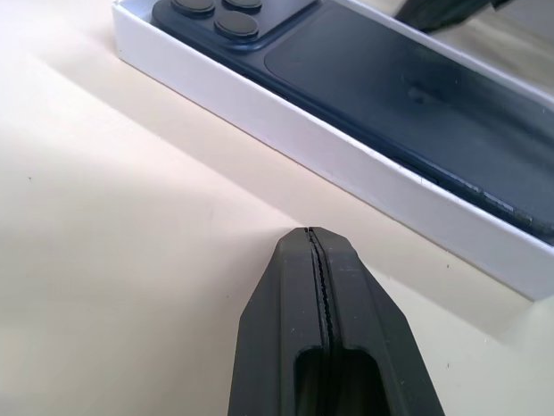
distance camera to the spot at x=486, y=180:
10 cm.
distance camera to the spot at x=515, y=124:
13 cm.
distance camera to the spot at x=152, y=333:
9 cm.
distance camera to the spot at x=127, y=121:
12 cm.
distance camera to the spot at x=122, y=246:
10 cm.
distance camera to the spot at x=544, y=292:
11 cm.
